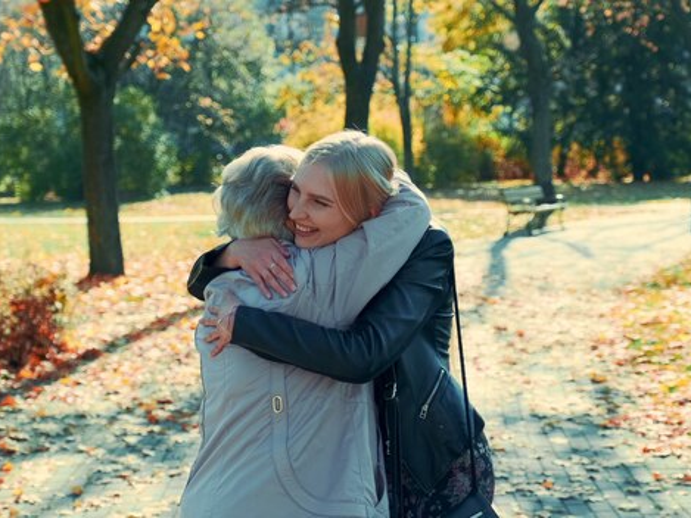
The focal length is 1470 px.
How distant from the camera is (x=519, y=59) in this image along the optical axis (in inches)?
1775

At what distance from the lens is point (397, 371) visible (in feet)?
9.29

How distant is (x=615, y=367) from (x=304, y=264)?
28.4 feet

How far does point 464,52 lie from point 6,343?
3669cm

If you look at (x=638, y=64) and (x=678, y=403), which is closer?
(x=678, y=403)

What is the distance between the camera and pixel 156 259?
20.7m

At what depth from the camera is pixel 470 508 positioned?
2.91m

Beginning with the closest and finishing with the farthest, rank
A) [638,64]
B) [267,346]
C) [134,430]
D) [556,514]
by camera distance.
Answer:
[267,346] < [556,514] < [134,430] < [638,64]

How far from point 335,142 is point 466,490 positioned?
0.75 meters

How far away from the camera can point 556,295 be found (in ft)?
52.4

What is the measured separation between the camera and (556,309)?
14778mm

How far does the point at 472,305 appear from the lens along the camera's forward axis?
15178mm

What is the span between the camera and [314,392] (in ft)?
9.12

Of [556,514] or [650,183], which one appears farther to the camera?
[650,183]

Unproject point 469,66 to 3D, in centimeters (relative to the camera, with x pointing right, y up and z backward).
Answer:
(391, 607, -4633)

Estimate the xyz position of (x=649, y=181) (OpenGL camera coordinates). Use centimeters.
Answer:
(955, 243, -4606)

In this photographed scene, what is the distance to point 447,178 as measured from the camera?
46067 mm

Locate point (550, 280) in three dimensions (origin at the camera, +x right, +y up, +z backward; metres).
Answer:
(2.42, -0.25, -17.30)

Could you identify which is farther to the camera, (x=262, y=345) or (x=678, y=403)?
(x=678, y=403)

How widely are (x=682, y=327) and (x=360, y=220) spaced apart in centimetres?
1029

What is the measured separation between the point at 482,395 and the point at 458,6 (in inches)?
1196

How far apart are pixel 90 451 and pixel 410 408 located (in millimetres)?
5829

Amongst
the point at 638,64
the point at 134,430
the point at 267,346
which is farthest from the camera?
the point at 638,64
